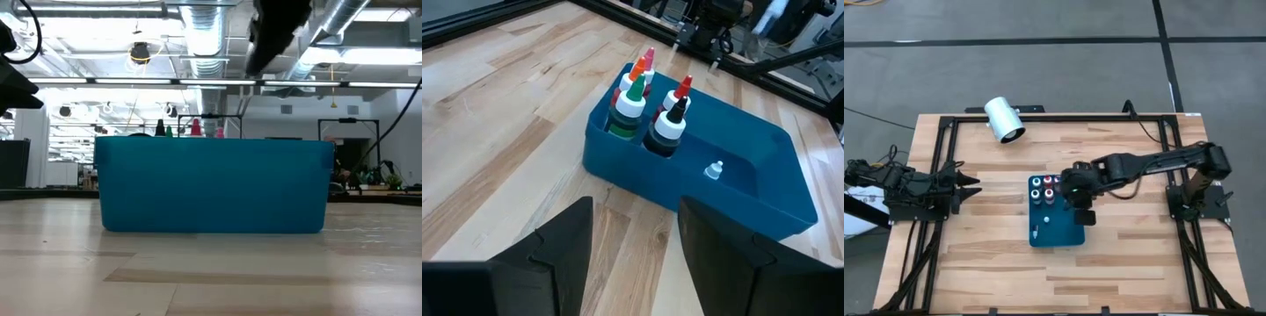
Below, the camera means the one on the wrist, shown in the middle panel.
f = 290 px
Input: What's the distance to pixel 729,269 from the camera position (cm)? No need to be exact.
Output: 7 cm.
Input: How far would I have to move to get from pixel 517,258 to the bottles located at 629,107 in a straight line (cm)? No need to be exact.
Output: 23 cm.
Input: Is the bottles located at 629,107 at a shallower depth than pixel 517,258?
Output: No.
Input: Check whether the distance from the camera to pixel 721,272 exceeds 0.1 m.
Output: No.
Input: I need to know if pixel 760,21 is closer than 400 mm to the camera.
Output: Yes.
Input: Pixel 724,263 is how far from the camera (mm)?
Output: 72 mm.
